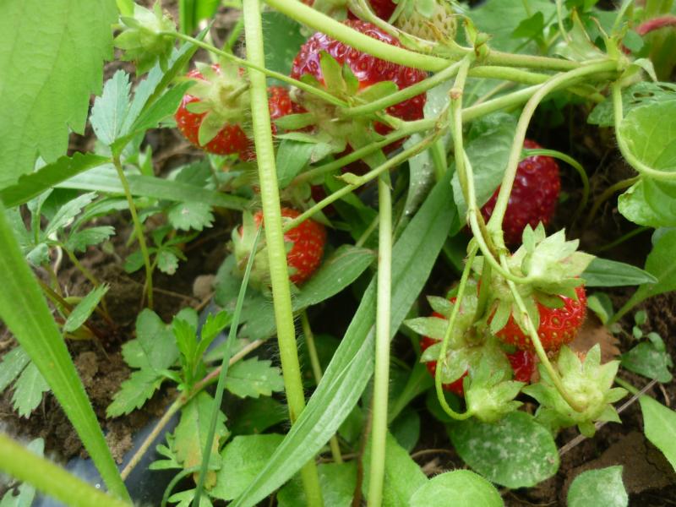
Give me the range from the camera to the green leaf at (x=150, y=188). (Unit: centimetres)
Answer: I'd estimate 26.6 centimetres.
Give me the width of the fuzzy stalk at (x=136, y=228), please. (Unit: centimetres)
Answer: 0.2 centimetres or so.
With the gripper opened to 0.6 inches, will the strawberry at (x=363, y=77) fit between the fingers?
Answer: no
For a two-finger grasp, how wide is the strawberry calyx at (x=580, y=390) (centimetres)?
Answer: Just about 1.9 centimetres.
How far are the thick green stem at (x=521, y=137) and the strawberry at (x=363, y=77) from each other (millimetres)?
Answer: roughly 41 millimetres
